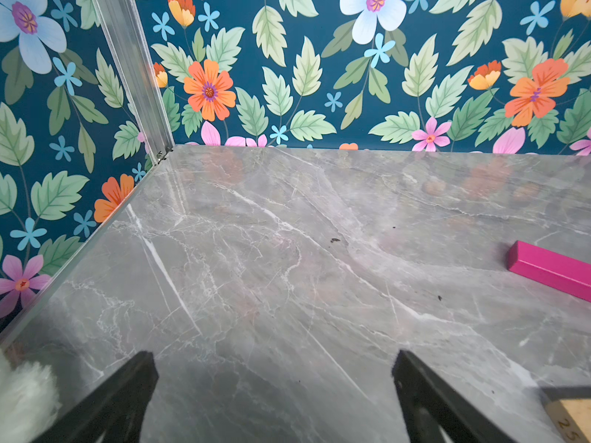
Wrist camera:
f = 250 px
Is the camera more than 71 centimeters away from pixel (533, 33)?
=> Nope.
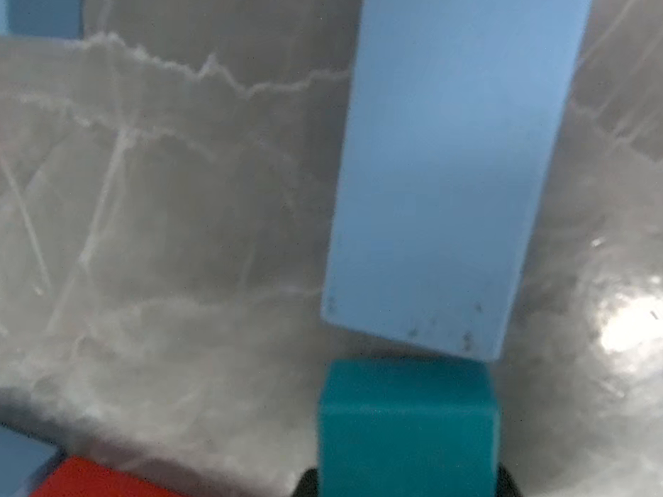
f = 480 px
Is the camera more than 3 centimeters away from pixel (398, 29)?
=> Yep.
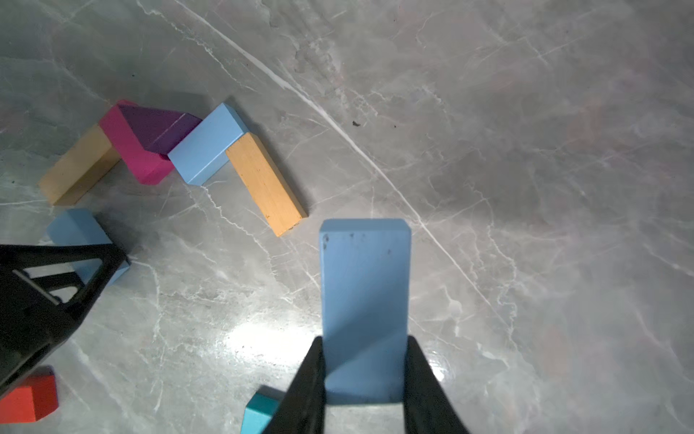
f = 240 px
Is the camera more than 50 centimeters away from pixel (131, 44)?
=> Nope.
